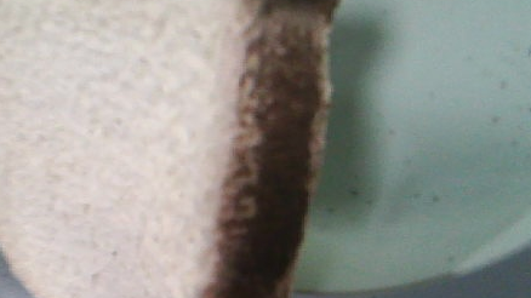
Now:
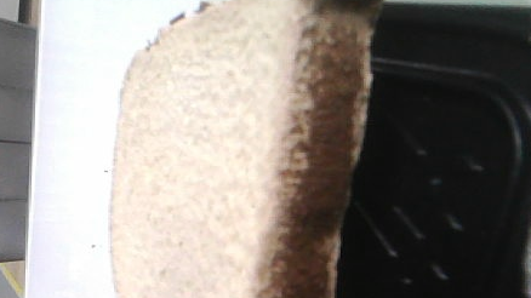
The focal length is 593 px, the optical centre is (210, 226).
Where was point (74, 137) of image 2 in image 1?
out of view
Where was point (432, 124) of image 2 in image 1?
out of view
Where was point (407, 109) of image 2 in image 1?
out of view
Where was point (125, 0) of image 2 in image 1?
out of view
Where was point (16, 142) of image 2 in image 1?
out of view
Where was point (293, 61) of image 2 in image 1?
moved
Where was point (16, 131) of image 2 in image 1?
out of view
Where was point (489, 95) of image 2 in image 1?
out of view
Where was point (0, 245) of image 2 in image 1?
out of view
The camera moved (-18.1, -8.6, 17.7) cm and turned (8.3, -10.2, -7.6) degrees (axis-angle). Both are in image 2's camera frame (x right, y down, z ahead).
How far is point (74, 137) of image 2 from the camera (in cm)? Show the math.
Match in image 1: out of view, so can't triangulate
Depth ≈ 45.6 cm
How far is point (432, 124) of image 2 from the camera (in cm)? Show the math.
Match in image 1: out of view, so can't triangulate
Depth ≈ 12.8 cm
